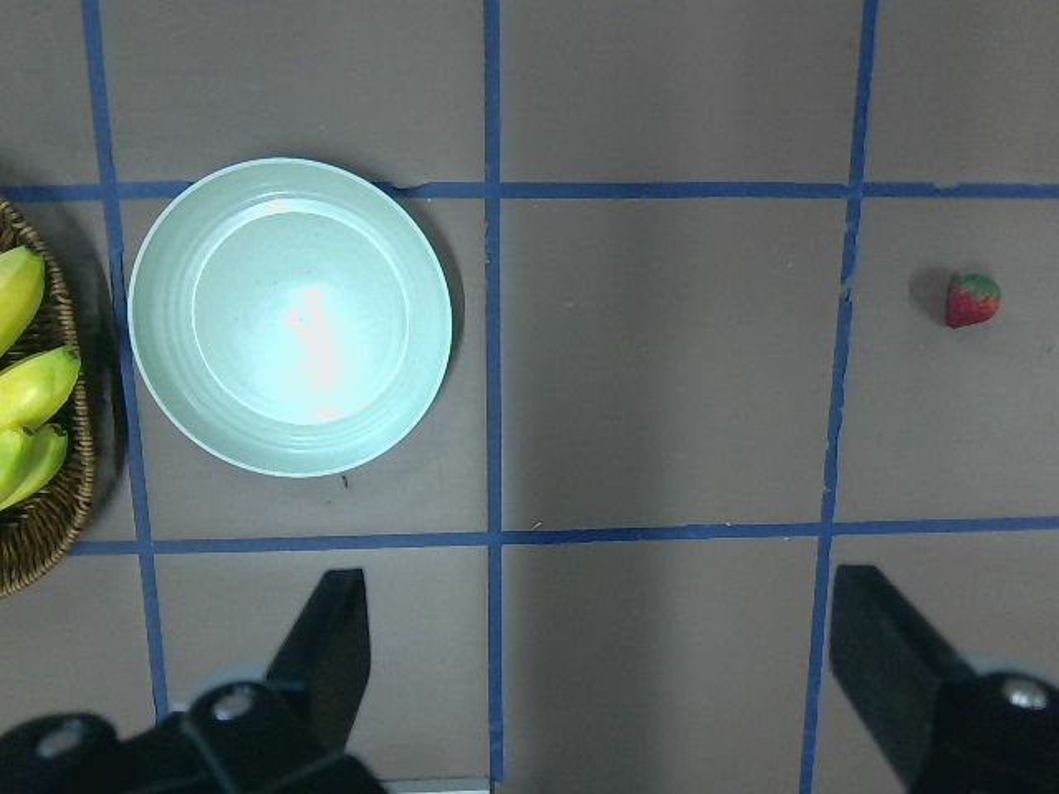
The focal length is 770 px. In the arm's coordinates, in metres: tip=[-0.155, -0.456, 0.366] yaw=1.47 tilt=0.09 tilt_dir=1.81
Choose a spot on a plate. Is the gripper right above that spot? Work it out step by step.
Plate: pixel (292, 310)
Going straight down, the gripper lands at: (525, 357)
Offset right in the image ~ -0.149 m
Offset up in the image ~ 0.035 m
Image right, in the arm's axes = (cos(yaw), sin(yaw)) = (cos(1.47), sin(1.47)) = (0.101, 0.995)
Image up, in the arm's axes = (-sin(yaw), cos(yaw)) = (-0.995, 0.101)
Move = offset right * image right + offset up * image up = -0.149 * (0.101, 0.995) + 0.035 * (-0.995, 0.101) = (-0.050, -0.145) m
New position = tip + move = (-0.155, -0.456) + (-0.050, -0.145) = (-0.205, -0.601) m
Distance to move = sqrt((-0.050)**2 + (-0.145)**2) = 0.153 m
Lined up (within 0.02 m)? 0.153 >= 0.02, so no
